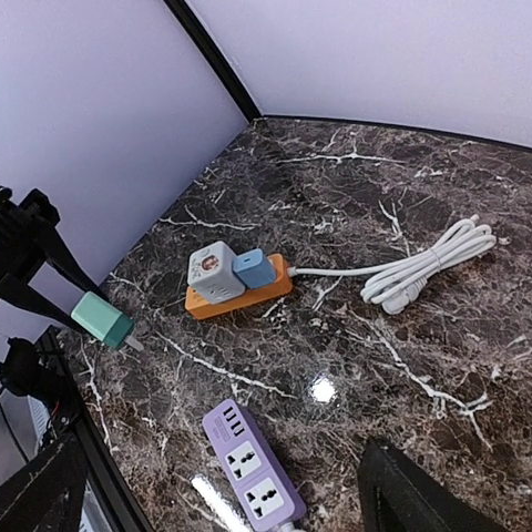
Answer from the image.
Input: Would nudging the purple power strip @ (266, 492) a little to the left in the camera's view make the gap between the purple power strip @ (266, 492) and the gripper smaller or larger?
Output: smaller
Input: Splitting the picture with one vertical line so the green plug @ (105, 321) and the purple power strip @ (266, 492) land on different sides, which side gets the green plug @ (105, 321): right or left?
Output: left
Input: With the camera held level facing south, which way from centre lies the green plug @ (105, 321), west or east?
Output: east
